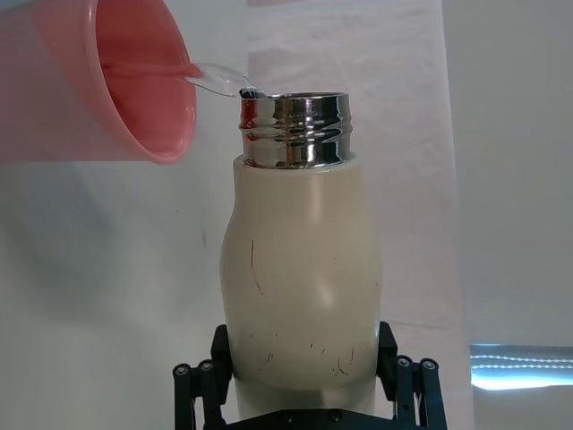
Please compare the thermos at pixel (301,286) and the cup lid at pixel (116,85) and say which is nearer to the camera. The thermos.
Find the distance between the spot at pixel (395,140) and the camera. Roughly 54.9 centimetres.
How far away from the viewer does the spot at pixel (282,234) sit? Roughly 11.8 centimetres.
